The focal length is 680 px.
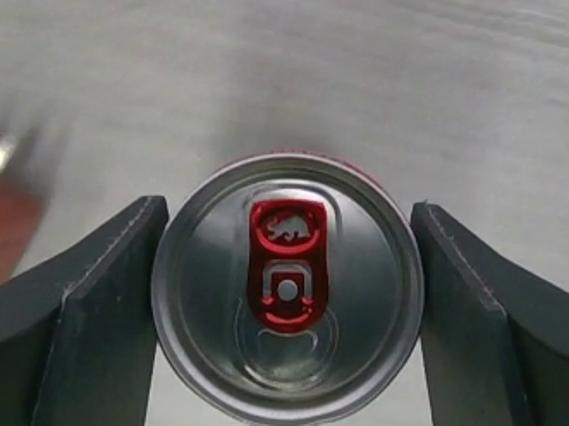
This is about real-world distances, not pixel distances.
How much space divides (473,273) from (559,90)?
0.225m

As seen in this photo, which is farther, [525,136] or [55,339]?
[525,136]

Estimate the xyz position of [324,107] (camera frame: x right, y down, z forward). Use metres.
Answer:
(0.018, -0.047, 0.295)

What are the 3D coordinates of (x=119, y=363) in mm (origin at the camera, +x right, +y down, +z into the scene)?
(-25, 23, 108)

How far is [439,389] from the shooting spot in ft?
0.399

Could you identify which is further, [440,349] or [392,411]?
[392,411]

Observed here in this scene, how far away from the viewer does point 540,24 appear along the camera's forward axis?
291 mm

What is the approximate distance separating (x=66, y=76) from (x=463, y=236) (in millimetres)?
228

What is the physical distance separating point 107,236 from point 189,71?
190 millimetres

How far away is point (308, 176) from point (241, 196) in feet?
0.044

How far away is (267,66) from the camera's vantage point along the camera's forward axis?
29.3cm

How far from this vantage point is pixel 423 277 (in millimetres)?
129

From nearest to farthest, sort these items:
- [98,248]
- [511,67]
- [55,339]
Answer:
[55,339] < [98,248] < [511,67]

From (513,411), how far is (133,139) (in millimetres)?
242

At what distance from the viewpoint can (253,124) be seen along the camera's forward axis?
0.295m

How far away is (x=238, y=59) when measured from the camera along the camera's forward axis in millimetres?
293

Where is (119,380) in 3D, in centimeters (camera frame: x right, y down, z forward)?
(-2.5, 2.6, 10.8)

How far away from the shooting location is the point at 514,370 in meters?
0.079

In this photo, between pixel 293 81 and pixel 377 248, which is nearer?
pixel 377 248

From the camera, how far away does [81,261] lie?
0.340 feet

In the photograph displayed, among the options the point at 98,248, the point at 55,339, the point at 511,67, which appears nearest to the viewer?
the point at 55,339

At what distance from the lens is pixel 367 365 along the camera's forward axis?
0.128m
